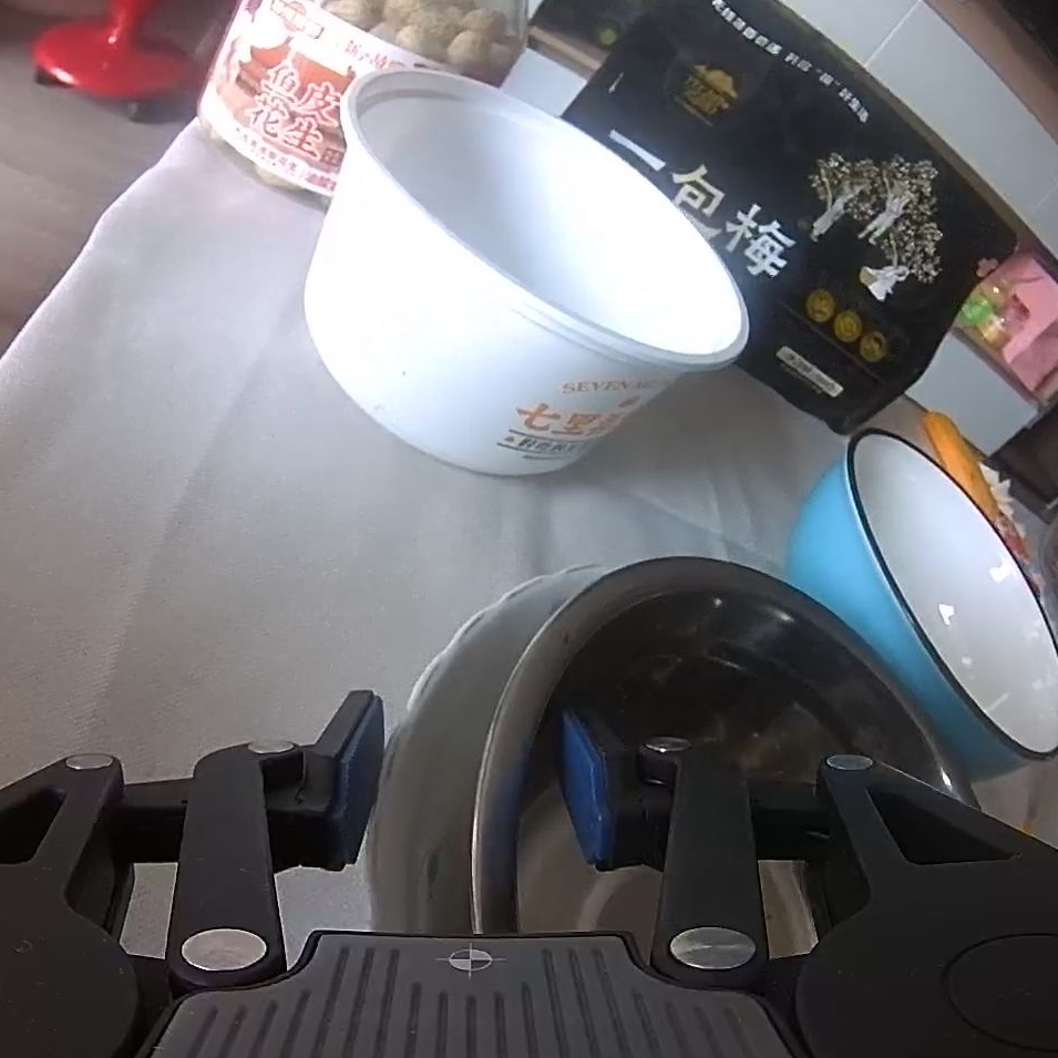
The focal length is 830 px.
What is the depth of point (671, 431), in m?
0.354
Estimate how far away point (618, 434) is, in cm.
33.0
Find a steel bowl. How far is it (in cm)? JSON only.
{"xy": [698, 664], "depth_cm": 20.3}
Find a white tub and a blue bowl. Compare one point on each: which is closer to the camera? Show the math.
White tub: at (509, 321), depth ≈ 20.7 cm
Blue bowl: at (941, 597), depth ≈ 31.2 cm
Depths: 20.7 < 31.2
Answer: white tub
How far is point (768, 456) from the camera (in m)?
0.387
